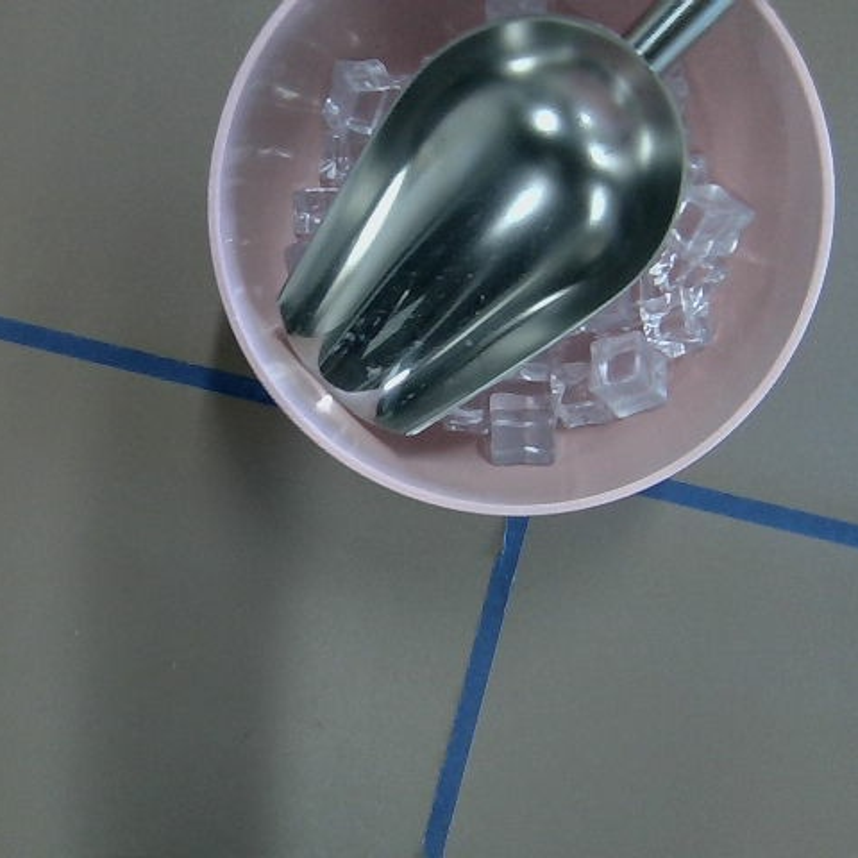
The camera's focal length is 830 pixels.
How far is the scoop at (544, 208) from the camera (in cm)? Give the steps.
Physical span ≈ 9.6 cm
Endpoints: (393, 107), (639, 271)
Apparent span = sqrt((639 - 393)^2 + (271 - 107)^2) = 296 px
Depth = focal length * physical span / apparent span = 830 * 9.6 / 296 = 26.9 cm
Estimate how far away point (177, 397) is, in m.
0.367
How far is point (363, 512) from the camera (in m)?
0.366
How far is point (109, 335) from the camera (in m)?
0.367
